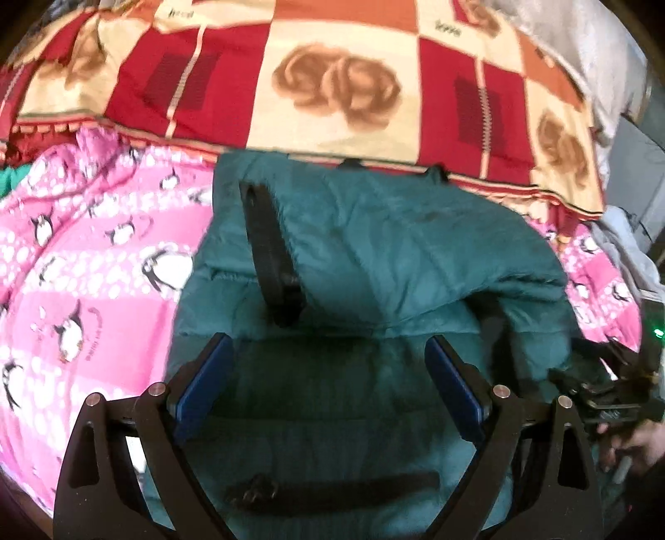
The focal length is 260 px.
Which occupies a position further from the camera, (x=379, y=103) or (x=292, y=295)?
(x=379, y=103)

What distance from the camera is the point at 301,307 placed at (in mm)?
134

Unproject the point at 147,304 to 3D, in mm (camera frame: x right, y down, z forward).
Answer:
(-137, 24, 157)

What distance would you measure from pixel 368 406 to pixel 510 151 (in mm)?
522

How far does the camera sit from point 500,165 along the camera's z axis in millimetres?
382

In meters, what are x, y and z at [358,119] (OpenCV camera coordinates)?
(0.046, -0.239, 0.350)

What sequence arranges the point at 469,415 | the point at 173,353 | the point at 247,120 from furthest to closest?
the point at 247,120
the point at 173,353
the point at 469,415

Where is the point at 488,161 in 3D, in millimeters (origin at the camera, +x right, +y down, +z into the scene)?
(299, -208, 380)

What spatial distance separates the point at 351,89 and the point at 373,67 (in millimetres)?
61

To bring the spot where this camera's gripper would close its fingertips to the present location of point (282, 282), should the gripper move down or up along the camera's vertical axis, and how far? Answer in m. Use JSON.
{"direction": "up", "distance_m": 0.030}

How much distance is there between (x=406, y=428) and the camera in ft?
0.375

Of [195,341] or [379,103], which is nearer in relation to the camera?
[195,341]

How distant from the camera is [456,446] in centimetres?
10.3

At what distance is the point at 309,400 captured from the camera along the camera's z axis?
0.393 ft

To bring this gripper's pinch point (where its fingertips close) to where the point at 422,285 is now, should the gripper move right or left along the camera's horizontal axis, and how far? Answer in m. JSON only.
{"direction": "right", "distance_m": 0.058}

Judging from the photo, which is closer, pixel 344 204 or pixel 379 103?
pixel 344 204

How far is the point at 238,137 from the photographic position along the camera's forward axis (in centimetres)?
34.2

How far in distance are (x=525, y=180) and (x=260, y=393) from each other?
0.574m

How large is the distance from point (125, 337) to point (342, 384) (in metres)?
0.152

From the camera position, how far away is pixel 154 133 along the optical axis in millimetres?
300

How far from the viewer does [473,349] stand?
153 mm

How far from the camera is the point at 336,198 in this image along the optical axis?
174 millimetres

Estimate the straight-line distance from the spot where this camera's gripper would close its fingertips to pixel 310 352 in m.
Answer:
0.016

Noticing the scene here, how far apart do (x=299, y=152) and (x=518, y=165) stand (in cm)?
42.7

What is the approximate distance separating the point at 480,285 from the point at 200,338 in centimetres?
18.4

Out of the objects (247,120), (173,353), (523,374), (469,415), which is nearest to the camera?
(469,415)

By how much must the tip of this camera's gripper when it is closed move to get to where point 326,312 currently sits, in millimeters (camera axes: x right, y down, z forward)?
(-1, -13, 4)
